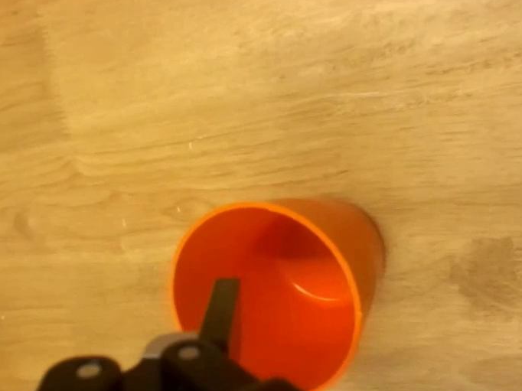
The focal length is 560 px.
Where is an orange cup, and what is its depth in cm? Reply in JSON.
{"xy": [299, 246], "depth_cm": 28.4}
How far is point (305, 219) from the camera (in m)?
0.19
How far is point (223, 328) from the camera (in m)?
0.13
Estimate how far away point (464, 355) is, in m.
0.26
